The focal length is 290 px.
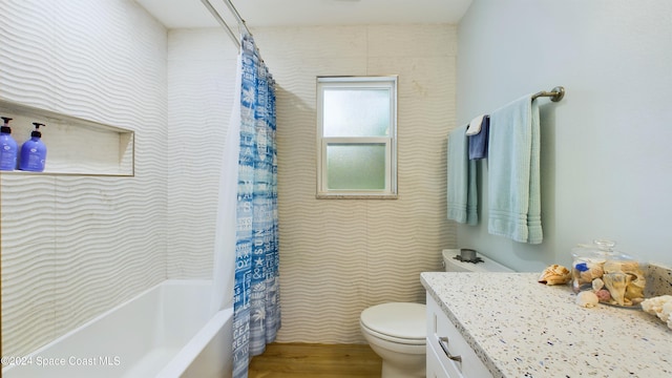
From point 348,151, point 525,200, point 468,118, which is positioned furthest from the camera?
point 348,151

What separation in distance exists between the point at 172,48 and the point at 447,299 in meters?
2.29

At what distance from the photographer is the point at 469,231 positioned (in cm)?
179

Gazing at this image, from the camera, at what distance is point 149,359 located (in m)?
1.75

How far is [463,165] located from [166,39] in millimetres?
2138

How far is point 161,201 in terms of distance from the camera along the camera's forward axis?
1987mm

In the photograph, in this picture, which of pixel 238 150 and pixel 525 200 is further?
pixel 238 150

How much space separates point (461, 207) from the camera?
1688 millimetres

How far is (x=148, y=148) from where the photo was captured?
1.89 meters

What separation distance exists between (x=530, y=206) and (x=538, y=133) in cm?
28

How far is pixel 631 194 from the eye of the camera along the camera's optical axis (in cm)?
84

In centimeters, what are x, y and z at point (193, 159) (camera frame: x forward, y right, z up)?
(203, -99, 21)

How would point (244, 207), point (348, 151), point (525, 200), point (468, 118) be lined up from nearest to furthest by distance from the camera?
point (525, 200)
point (244, 207)
point (468, 118)
point (348, 151)

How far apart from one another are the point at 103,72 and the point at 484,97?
2082mm

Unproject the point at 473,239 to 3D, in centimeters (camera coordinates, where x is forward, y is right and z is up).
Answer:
(175, 82, -31)

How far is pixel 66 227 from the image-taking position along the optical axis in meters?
1.40

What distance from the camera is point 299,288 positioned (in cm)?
201

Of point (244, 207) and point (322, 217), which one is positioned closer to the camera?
point (244, 207)

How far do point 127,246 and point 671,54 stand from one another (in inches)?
95.1

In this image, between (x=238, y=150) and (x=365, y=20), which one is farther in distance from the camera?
(x=365, y=20)

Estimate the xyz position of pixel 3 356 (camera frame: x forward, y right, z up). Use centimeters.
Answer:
(122, -138, -70)

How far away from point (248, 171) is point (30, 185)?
0.90 m

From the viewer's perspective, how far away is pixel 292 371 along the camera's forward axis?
174cm
